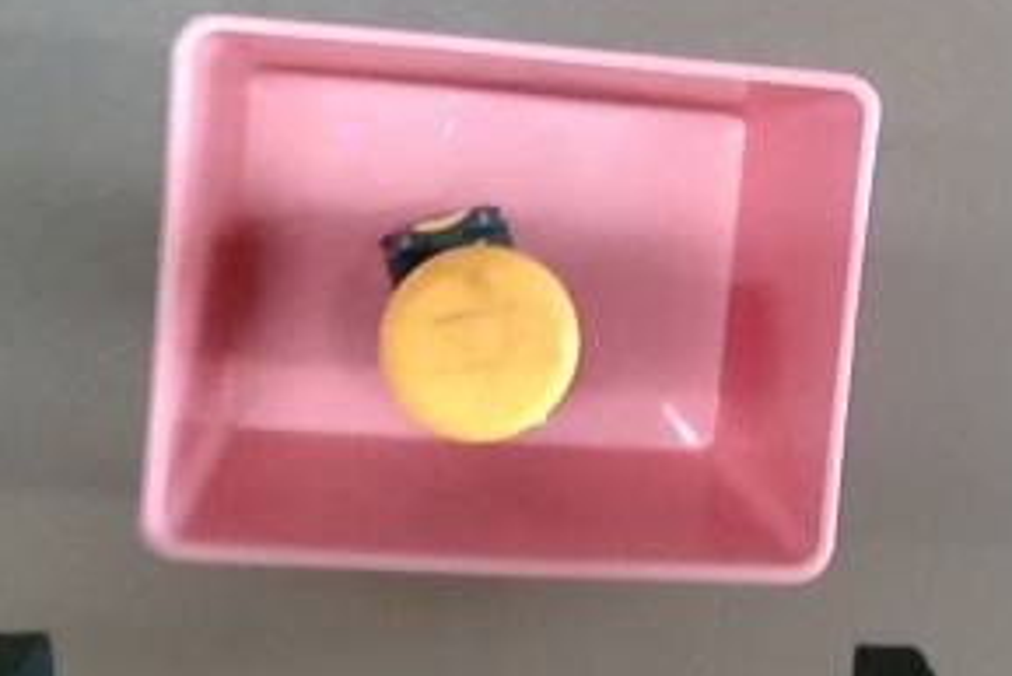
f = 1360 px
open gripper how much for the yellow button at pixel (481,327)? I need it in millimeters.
39

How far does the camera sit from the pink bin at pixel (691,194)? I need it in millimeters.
350

